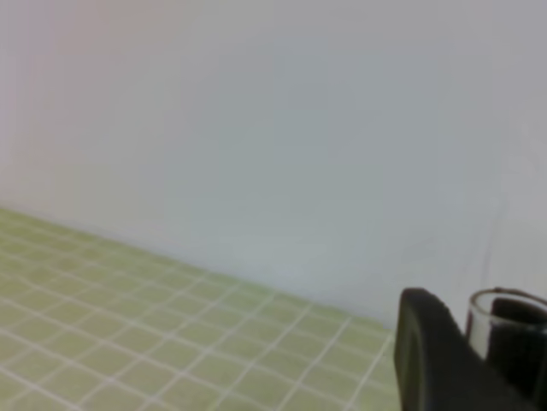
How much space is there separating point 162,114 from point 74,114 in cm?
14.7

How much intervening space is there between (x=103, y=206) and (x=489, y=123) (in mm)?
499

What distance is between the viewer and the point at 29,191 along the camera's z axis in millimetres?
787

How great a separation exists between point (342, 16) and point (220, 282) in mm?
323

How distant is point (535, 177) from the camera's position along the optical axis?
1.513ft

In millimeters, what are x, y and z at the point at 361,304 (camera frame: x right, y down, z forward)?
(109, 93, 580)

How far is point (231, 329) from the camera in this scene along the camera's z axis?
532 mm

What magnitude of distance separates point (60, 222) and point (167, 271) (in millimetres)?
232

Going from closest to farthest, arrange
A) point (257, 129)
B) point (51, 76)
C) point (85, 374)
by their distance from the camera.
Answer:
point (85, 374), point (257, 129), point (51, 76)

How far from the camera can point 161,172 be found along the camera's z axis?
2.154 feet

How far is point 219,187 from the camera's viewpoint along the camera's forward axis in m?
0.622

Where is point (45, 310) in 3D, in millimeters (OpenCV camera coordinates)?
(-228, 94, 548)

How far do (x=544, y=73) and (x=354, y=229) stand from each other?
22.6 cm

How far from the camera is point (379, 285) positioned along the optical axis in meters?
0.564

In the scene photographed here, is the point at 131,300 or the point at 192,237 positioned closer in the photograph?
the point at 131,300

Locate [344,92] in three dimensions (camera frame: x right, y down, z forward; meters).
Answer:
(0.080, -0.126, 0.515)

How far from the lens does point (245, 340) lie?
51.5cm

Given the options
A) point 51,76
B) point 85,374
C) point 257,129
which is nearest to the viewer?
point 85,374

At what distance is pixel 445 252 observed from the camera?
1.708ft

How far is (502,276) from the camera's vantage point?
1.650 ft

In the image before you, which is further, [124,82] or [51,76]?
[51,76]

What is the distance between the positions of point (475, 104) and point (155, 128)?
36.6 cm

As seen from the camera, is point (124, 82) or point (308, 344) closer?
point (308, 344)
